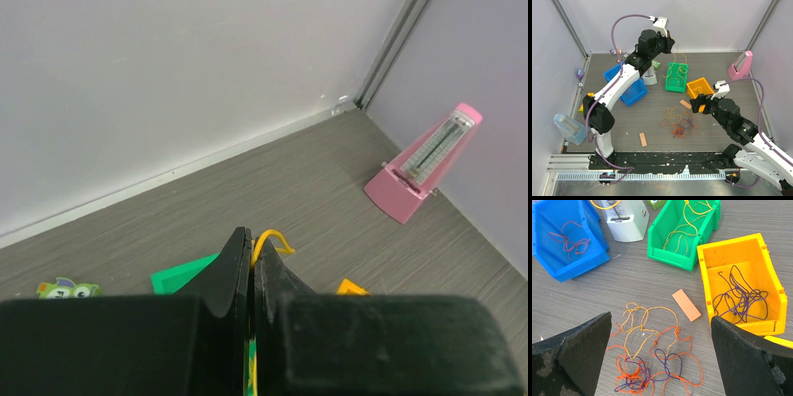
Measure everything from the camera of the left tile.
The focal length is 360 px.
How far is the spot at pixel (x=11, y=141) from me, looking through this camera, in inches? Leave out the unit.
15.1
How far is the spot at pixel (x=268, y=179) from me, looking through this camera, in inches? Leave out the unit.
24.1
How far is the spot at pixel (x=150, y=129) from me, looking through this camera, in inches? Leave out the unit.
19.5
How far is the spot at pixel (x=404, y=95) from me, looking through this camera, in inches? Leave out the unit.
28.3
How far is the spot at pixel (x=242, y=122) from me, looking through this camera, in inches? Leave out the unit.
24.1
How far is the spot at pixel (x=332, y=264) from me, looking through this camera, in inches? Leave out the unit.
21.5
